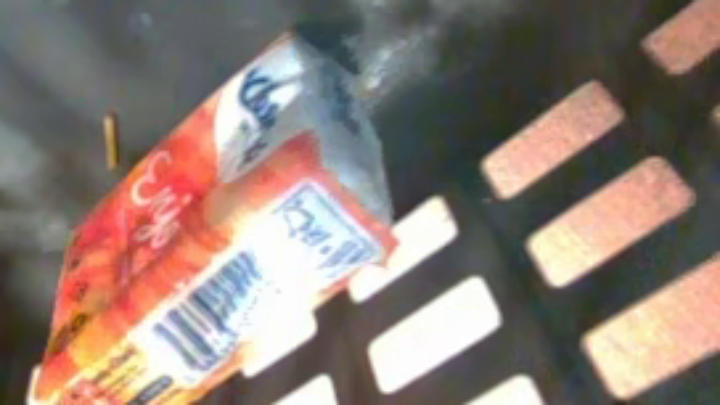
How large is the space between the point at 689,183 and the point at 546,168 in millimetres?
25

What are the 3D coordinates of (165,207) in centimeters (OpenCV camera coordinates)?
(-3.8, 0.1, 16.5)

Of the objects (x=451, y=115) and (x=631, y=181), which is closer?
(x=631, y=181)

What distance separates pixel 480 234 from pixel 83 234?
8.8cm

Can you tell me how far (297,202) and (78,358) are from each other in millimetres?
55

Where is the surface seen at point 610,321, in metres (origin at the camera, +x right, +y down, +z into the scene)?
(0.035, 0.017, 0.138)

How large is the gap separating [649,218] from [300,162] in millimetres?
54

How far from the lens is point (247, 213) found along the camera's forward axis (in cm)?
14.5

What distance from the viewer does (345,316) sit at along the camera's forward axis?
17.1 cm

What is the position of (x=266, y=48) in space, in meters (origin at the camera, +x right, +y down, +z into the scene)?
(-0.020, -0.032, 0.178)

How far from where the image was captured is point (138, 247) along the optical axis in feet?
0.538

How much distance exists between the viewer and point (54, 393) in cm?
16.0

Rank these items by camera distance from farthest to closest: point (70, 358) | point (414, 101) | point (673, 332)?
point (414, 101) > point (70, 358) > point (673, 332)

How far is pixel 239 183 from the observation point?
15.0cm

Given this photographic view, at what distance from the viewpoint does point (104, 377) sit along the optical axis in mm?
158

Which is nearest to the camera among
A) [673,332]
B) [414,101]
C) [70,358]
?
[673,332]

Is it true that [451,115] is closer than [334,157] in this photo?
No

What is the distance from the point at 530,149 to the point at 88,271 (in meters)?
0.090

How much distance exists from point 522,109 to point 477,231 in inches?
0.99

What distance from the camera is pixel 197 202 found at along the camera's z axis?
157mm

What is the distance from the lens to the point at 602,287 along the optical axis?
14.2cm

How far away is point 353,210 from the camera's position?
0.144 metres
